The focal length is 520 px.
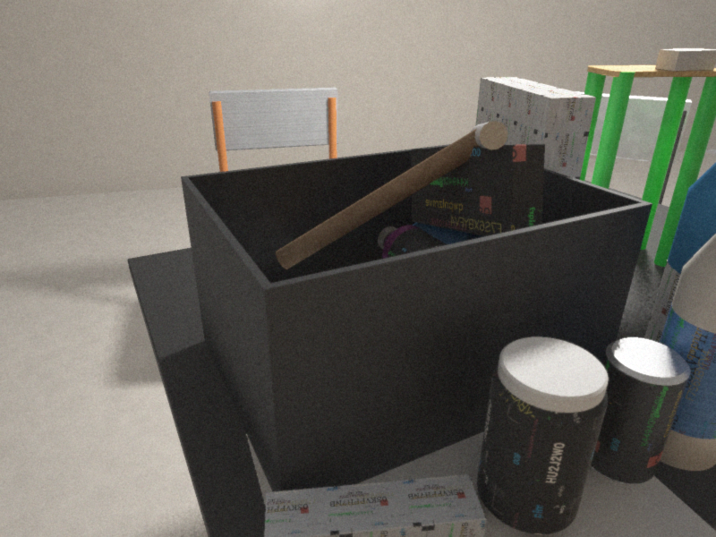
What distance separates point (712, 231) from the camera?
1.614 feet

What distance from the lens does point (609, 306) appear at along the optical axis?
0.556m

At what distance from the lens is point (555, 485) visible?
40.4 centimetres

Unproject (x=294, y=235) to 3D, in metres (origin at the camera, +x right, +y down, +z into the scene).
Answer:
(-0.083, -0.043, 0.682)

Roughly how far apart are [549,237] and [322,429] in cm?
25.9

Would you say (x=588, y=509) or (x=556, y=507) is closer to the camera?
(x=556, y=507)

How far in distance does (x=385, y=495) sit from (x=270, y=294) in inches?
7.79

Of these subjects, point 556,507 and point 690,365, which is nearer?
point 556,507

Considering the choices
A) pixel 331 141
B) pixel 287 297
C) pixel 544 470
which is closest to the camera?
pixel 287 297

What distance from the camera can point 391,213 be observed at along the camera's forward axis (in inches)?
29.13

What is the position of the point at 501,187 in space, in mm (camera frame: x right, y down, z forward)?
(142, -80, 517)

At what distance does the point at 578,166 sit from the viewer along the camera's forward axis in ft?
2.181

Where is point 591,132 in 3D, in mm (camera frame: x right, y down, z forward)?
(381, -222, 856)

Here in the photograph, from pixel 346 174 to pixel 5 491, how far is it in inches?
49.72

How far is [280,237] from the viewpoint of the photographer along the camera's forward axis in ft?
2.212

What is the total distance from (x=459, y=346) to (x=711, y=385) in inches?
8.67

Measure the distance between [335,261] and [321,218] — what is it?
6.9cm

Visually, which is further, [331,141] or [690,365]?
[331,141]

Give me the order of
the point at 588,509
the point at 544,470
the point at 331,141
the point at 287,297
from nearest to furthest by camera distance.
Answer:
the point at 287,297 < the point at 544,470 < the point at 588,509 < the point at 331,141

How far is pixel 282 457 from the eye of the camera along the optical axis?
1.390ft

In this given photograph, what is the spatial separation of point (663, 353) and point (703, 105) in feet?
1.720

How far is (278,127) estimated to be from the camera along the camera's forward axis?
1.765 m

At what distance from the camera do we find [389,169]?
2.328 feet
